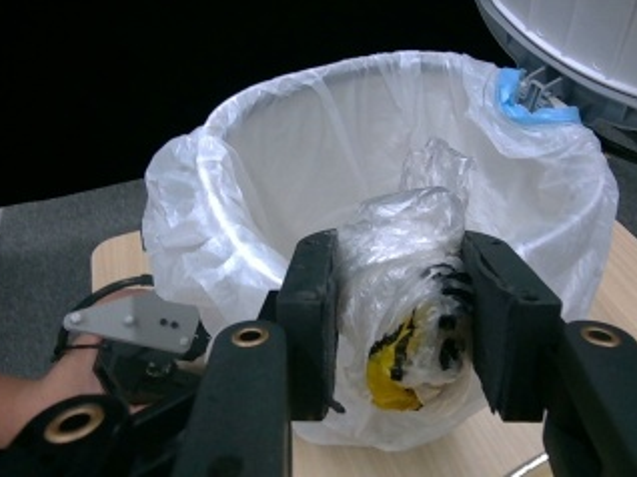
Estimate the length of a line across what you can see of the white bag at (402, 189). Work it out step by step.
True size ≈ 25.3 cm
Opposite edges: (149, 199), (614, 181)
Apparent size = √((614 - 149)² + (199 - 181)²) = 465 px
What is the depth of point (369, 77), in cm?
30.6
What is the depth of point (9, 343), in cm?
105.8
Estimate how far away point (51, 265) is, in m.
1.22
